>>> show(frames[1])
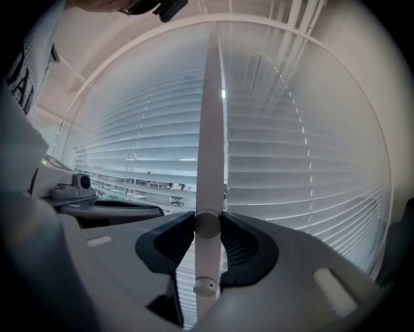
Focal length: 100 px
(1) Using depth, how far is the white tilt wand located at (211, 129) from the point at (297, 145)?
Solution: About 15.8 cm.
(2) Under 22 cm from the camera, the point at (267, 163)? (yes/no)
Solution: yes
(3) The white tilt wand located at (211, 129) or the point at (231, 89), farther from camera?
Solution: The point at (231, 89), I'd say.
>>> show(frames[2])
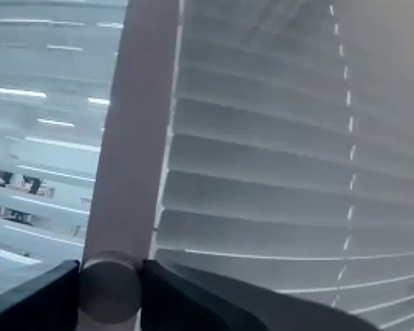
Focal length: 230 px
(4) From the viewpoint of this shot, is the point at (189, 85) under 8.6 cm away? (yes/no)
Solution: no
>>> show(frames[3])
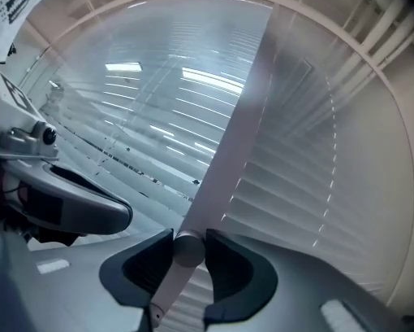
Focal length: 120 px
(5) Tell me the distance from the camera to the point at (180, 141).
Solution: Looks like 16.2 cm.
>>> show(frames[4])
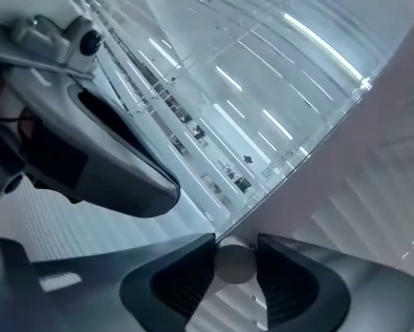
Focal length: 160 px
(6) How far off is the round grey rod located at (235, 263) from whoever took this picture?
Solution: Somewhere near 9.7 cm.
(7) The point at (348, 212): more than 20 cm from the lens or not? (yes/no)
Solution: no
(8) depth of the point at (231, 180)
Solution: Roughly 13.8 cm.
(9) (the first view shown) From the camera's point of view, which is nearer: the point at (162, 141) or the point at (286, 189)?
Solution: The point at (286, 189), by the look of it.
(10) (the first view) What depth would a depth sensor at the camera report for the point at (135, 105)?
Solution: Approximately 21.6 cm.
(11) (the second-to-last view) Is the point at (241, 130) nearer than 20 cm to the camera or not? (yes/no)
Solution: yes
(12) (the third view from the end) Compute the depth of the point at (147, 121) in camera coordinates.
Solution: Roughly 10.5 cm.
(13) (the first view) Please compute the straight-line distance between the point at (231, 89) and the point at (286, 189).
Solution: Roughly 21.1 cm.
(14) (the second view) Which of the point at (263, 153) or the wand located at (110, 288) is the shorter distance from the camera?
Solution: Should be the wand located at (110, 288).
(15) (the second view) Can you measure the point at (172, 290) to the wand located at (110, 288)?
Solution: My estimate is 2.9 cm.
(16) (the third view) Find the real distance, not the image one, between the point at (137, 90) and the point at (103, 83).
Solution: ~11.7 cm
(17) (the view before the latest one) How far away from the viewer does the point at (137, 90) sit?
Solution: Roughly 18.2 cm from the viewpoint.
